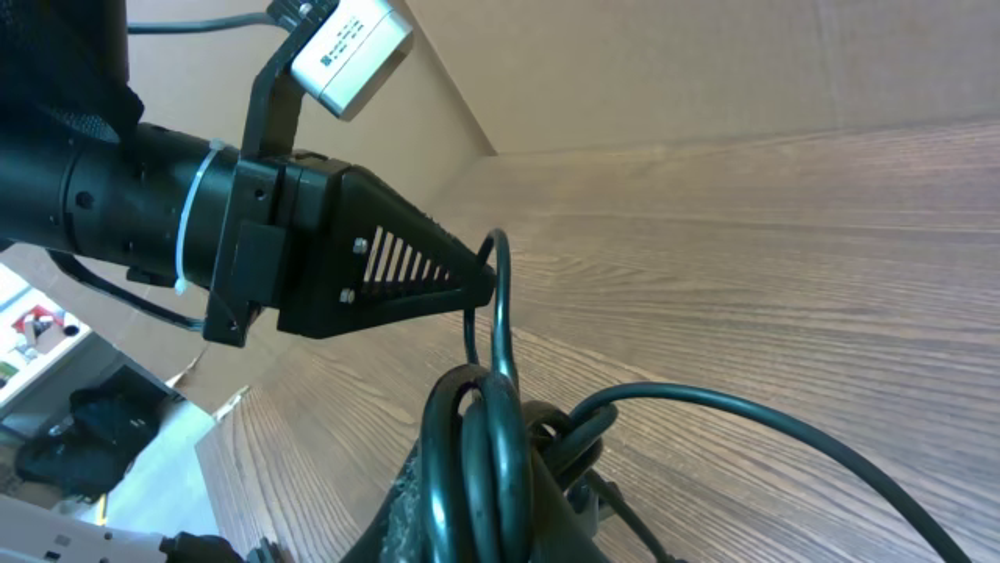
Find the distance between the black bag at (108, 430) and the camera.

277.1 cm

